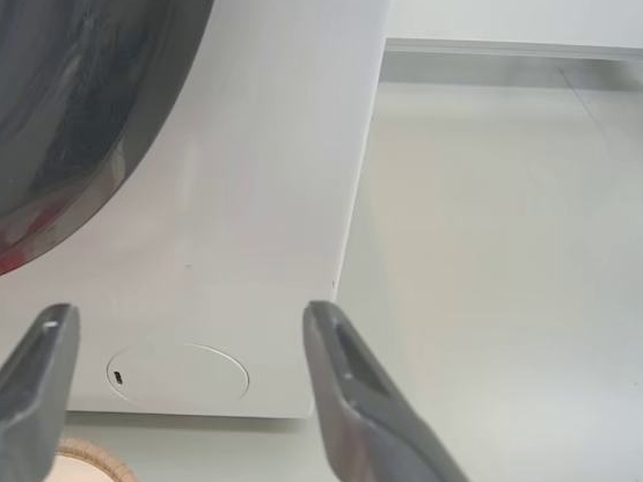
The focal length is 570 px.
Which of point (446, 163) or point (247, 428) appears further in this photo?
point (446, 163)

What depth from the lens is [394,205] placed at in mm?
759

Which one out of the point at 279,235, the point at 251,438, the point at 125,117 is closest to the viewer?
the point at 125,117

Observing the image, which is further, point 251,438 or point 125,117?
point 251,438

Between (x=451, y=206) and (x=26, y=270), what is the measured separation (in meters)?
0.556

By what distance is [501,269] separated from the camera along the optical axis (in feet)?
2.248

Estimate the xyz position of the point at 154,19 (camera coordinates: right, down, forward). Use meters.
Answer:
(-0.062, -0.083, 0.217)

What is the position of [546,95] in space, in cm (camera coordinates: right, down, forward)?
(34.2, -22.2, 100.1)

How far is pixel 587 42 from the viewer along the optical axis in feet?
3.086

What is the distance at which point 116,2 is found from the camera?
213 mm

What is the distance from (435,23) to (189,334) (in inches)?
26.35

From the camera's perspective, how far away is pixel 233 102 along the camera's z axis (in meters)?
0.275

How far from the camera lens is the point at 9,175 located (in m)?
0.249

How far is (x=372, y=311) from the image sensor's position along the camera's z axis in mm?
621

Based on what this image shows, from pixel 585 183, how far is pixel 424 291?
12.28 inches

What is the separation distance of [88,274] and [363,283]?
0.367 m

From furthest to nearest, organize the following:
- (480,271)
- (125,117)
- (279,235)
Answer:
1. (480,271)
2. (279,235)
3. (125,117)

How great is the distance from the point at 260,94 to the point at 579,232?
1.886ft

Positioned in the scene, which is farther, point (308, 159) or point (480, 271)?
point (480, 271)

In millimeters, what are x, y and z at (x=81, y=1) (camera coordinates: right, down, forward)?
(-89, -90, 213)

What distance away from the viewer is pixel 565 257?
708 millimetres

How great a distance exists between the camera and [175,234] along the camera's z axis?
324mm

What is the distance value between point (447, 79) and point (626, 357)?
1.868 feet
